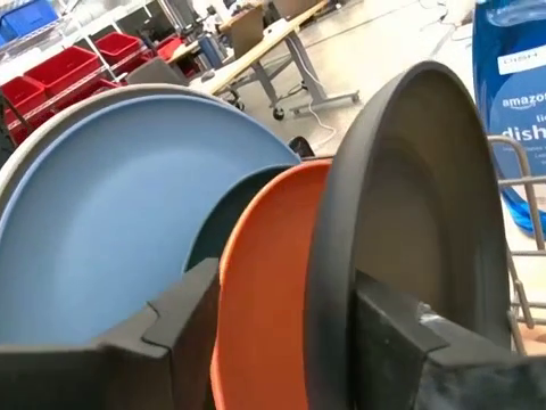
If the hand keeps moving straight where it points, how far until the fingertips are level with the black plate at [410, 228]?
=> 5.4 centimetres
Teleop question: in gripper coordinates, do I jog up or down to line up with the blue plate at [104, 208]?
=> down
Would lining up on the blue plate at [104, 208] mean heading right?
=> no
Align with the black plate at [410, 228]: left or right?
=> right
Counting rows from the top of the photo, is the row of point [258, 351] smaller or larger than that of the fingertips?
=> larger
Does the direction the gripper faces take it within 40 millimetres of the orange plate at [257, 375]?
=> no
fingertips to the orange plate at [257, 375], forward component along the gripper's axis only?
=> 3.4 centimetres
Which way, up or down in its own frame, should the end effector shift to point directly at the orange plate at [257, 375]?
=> down
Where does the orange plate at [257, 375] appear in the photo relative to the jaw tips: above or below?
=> below
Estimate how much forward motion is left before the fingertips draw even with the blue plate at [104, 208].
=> 11.8 centimetres
